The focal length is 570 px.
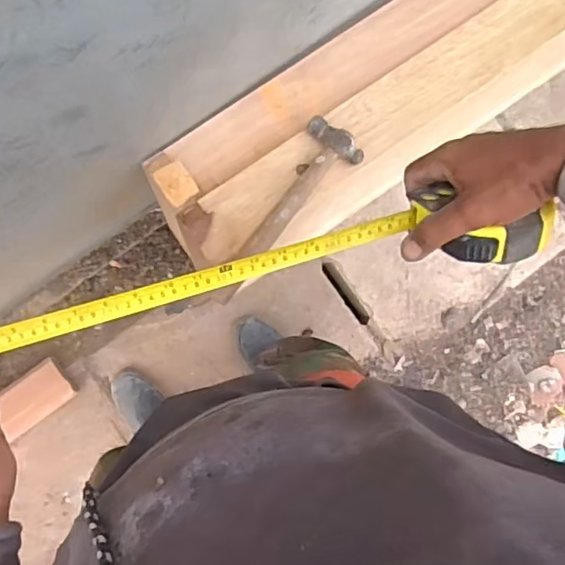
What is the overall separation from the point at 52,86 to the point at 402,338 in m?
1.13

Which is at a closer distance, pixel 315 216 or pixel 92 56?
pixel 92 56

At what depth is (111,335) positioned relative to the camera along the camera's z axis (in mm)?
1361

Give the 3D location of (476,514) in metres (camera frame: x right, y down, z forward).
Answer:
(0.074, 0.090, 0.220)

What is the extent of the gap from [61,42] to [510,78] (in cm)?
132.6

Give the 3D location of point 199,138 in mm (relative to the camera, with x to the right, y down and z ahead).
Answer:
(-137, -234, 925)

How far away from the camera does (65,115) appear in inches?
22.52

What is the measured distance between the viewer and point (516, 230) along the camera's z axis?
1.519ft

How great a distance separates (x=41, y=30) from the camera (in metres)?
0.42

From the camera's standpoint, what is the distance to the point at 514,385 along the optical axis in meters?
1.49

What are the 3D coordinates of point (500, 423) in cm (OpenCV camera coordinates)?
(55.5, 36.3, 147.0)

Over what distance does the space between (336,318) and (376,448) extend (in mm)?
1167

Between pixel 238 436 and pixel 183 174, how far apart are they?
632 millimetres

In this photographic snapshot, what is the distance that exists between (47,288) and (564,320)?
52.95 inches

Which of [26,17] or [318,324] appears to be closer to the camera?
[26,17]

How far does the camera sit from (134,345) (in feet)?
4.48

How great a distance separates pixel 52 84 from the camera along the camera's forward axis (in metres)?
0.50

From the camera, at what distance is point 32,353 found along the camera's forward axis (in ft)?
4.33

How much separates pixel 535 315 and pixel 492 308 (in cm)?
11.9

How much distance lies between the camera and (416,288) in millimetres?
1478

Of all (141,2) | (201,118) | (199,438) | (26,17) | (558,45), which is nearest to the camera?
(199,438)

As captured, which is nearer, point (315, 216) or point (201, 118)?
point (201, 118)

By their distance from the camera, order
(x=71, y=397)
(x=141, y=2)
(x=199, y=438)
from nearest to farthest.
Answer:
(x=199, y=438) → (x=141, y=2) → (x=71, y=397)
